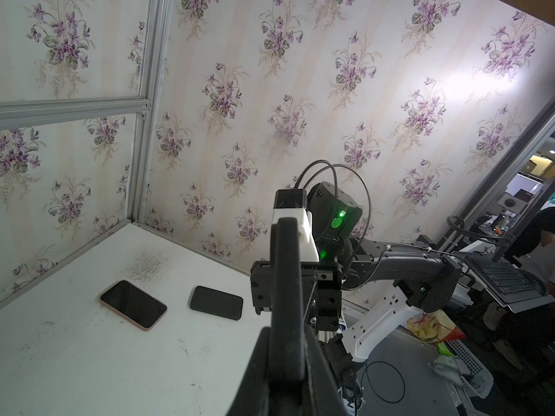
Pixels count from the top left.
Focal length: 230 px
> From this vantage point, how far off is the spot at pixel x=377, y=164, in centimeters?
71.8 cm
> From this vantage point, how far off is the flat black rectangle seen at x=216, y=302, in centimeters?
70.9 cm
> From this vantage point, how far off is the pink case seen at x=134, y=304, in centimeters?
61.6 cm
> From this vantage point, how far off is the spot at pixel x=410, y=161, in centimeters?
69.6 cm
> From this vantage point, how far off is the spot at pixel x=74, y=74, in centimeters?
53.1 cm
> From this vantage point, how far off is the spot at pixel x=17, y=373, in centimeters?
45.1 cm
